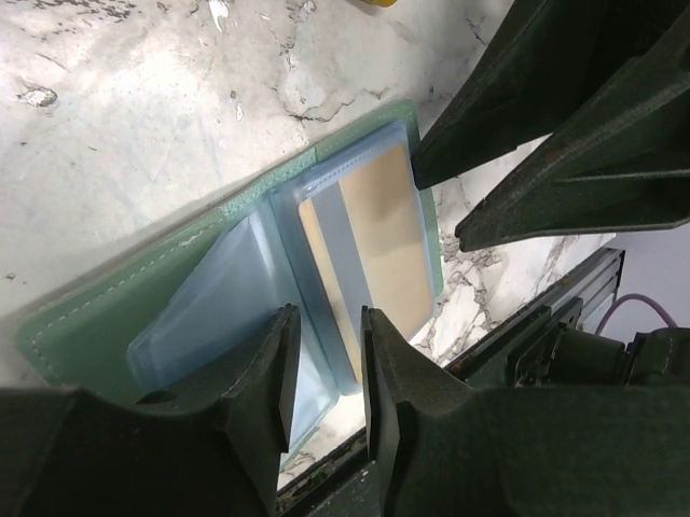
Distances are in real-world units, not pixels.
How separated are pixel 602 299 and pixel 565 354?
26.3 cm

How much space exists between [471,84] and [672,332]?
1.077 ft

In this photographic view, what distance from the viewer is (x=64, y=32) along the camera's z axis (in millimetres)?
91

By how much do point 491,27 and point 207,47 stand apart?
175 millimetres

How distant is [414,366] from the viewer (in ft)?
0.297

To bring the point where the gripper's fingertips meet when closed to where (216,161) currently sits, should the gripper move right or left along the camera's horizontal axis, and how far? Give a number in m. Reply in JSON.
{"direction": "left", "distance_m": 0.032}

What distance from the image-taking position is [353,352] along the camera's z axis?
0.170m

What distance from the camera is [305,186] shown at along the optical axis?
5.46 inches

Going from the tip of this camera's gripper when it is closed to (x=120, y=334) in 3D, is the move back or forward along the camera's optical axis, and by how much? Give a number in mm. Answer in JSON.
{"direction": "back", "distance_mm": 37}

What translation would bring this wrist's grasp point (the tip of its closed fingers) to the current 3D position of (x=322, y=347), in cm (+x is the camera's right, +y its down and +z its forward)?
(-0.3, 1.4, 1.9)

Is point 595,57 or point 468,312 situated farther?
point 468,312

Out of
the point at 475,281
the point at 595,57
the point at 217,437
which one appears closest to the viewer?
the point at 217,437

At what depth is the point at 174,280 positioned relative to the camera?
0.121 m

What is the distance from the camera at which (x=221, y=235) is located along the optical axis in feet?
0.423

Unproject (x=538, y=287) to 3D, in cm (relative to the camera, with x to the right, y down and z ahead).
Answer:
(17.2, 2.1, 38.1)

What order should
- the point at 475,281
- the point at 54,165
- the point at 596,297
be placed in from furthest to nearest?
the point at 596,297 > the point at 475,281 > the point at 54,165

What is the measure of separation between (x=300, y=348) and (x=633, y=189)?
0.434ft

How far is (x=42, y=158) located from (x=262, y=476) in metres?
0.086

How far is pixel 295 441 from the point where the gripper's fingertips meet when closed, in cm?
5.7

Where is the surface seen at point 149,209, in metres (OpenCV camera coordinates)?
(-0.053, -0.015, 0.113)

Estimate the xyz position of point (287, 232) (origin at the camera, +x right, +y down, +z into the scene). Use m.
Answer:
(-0.021, -0.011, 0.142)

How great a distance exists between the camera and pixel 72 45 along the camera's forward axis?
93 millimetres

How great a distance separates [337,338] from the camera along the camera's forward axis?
0.164 m

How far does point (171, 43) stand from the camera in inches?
4.27

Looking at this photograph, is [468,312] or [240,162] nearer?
[240,162]

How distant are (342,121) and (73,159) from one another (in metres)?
0.092
